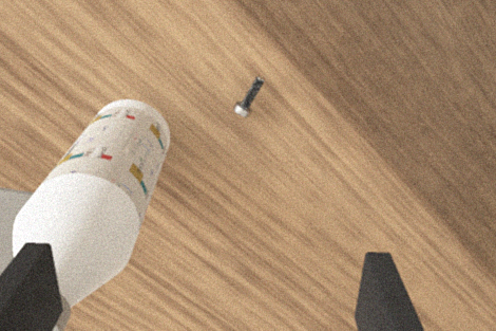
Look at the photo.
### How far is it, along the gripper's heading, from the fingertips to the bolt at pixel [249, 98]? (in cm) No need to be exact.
approx. 22 centimetres

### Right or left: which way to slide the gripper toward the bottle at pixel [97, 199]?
left

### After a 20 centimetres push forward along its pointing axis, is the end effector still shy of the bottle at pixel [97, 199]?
no

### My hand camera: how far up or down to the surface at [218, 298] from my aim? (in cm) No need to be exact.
down 23 centimetres

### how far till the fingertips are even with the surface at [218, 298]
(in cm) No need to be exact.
approx. 23 centimetres

